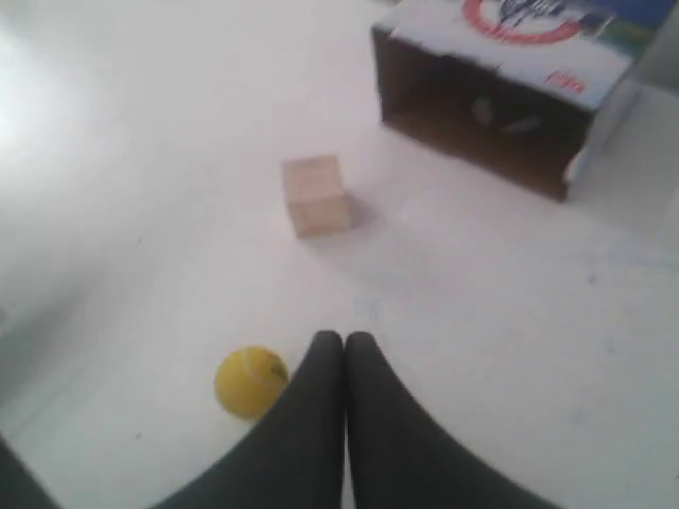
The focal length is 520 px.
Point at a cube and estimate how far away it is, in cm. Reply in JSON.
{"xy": [317, 195], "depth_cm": 51.1}
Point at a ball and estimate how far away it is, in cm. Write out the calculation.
Position in the image: (248, 382)
Endpoints: (224, 409), (273, 352)
Apparent size = √((273 - 224)² + (409 - 352)²) = 75 px
Physical size ≈ 6.0 cm
Distance from the camera = focal length × physical size / apparent size = 520 × 6.0 / 75 = 41.6 cm
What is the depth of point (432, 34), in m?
0.510
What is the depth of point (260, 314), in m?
0.503
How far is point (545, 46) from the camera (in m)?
0.486
